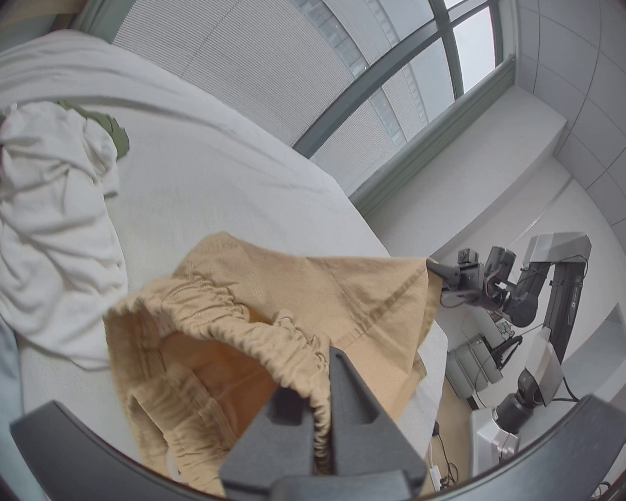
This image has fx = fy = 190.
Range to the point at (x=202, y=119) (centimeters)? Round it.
About 45 centimeters.

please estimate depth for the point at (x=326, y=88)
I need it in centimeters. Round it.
Approximately 109 centimeters.

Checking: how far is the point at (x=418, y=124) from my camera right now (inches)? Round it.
Approximately 59 inches.

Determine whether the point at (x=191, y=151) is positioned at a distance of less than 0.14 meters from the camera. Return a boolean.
False

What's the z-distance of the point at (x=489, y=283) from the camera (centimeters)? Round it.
About 28 centimeters from the camera.

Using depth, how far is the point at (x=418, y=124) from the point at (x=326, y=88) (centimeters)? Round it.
I get 101 centimeters.

